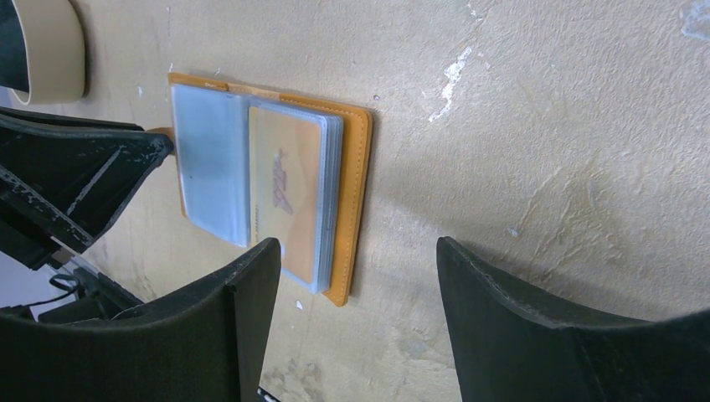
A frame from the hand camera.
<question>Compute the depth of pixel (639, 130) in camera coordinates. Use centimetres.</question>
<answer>10.8</answer>
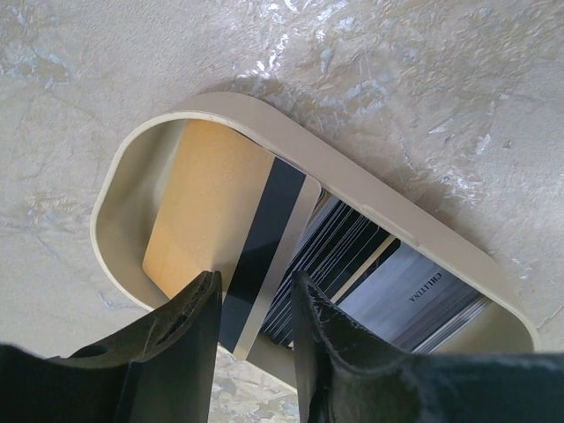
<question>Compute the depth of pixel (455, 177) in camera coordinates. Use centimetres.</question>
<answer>16.3</answer>
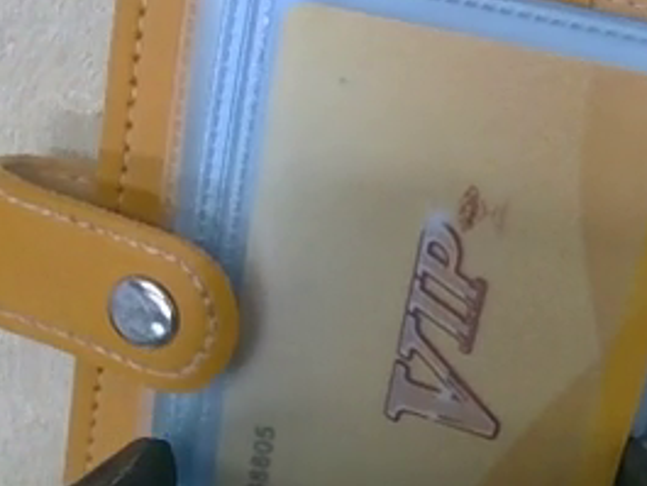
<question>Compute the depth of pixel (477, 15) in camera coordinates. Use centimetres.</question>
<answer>12.8</answer>
